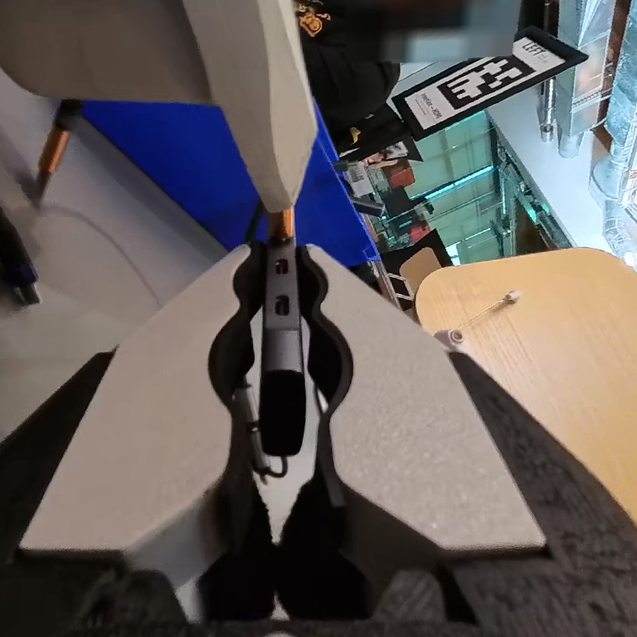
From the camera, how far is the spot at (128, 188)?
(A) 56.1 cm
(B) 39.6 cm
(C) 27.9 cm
C
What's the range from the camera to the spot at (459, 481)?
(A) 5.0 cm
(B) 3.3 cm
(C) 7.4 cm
C
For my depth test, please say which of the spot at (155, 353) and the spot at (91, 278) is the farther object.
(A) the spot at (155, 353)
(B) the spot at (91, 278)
B
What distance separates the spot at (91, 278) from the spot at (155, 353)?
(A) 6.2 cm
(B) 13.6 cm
B
